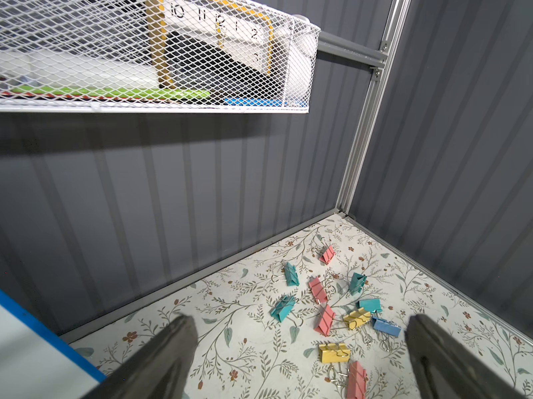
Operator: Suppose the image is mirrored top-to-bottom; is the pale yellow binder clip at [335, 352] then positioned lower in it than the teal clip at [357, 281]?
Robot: No.
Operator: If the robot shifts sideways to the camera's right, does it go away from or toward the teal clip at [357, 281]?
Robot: Toward.
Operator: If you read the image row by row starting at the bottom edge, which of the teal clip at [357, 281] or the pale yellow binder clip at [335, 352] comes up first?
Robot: The pale yellow binder clip.
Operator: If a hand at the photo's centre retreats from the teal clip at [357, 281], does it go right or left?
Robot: Left.
